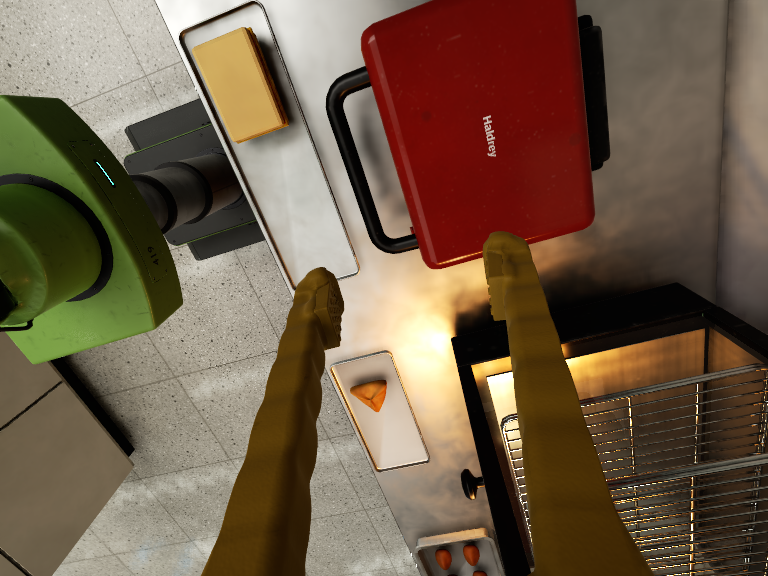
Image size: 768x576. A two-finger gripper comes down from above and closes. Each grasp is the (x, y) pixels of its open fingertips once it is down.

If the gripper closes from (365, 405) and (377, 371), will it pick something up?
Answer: Yes

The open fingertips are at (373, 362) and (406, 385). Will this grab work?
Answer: No

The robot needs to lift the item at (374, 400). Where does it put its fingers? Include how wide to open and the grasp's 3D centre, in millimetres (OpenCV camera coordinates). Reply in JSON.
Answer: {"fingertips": [[348, 390], [391, 385]], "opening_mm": 84, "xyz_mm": [-28, 195, 731]}

